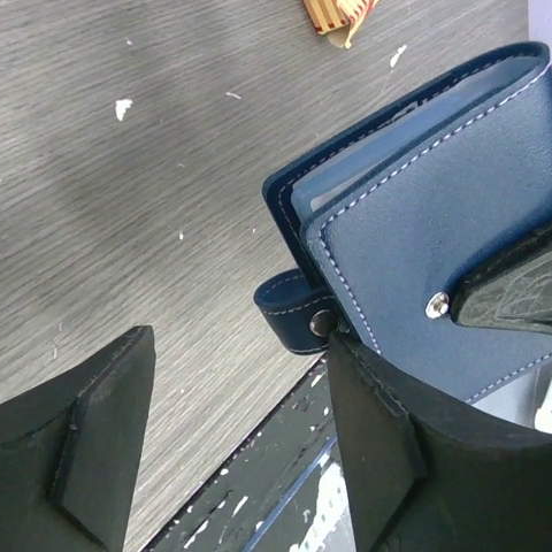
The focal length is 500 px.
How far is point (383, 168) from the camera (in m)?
0.113
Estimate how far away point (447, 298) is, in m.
0.141
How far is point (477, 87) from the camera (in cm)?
11.5
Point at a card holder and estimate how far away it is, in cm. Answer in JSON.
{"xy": [422, 190], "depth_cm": 11.9}
